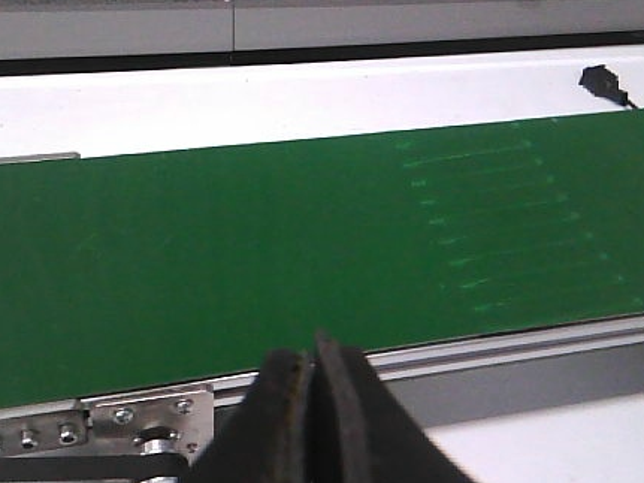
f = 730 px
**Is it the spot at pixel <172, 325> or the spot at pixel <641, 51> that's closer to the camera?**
spot at pixel <172, 325>

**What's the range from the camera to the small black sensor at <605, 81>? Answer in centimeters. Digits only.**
60.3

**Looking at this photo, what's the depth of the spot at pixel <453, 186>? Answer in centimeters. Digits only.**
40.3

